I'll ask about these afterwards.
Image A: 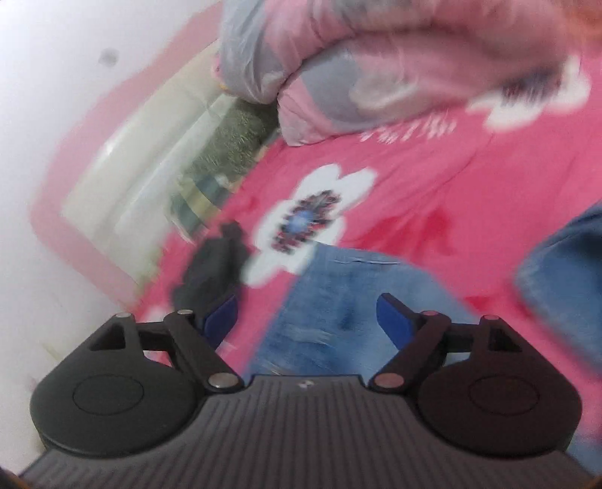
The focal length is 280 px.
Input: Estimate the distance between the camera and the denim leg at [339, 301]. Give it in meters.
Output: roughly 0.301 meters
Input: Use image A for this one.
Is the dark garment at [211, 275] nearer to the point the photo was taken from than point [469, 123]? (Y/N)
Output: N
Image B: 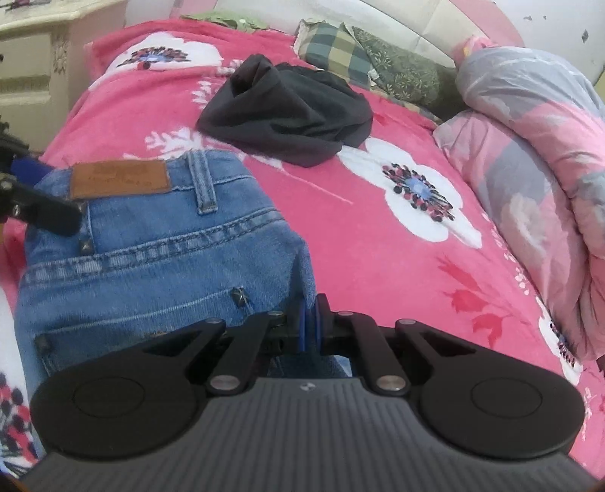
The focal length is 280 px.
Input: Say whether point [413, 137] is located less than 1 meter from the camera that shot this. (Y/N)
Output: Y
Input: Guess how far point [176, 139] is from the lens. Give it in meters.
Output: roughly 0.255 meters
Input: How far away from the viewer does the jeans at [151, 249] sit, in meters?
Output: roughly 0.137 meters
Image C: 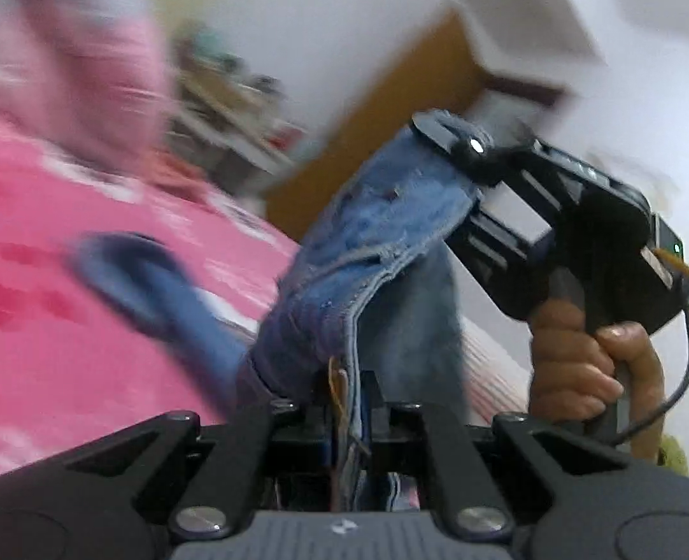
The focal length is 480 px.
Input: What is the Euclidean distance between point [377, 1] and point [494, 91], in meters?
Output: roughly 1.013 meters
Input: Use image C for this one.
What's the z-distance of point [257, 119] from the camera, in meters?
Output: roughly 2.305 meters
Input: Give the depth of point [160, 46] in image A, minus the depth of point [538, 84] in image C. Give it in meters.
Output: -1.676 meters
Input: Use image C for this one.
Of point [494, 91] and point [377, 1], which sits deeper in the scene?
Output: point [494, 91]
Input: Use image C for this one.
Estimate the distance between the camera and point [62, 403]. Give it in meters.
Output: roughly 0.273 meters
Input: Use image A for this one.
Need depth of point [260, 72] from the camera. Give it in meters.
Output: roughly 0.589 meters
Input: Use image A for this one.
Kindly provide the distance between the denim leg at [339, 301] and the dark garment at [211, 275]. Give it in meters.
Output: roughly 0.244 meters
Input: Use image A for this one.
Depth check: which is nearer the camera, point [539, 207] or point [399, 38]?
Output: point [539, 207]
